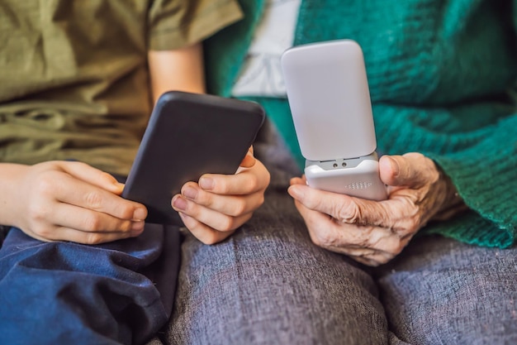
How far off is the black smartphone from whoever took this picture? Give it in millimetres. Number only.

592

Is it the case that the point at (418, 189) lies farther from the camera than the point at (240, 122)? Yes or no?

yes

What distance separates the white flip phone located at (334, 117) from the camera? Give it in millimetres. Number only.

605

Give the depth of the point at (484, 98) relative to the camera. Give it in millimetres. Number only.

832

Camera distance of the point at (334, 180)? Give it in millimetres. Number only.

635

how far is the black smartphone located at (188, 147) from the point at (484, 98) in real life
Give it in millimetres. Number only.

365

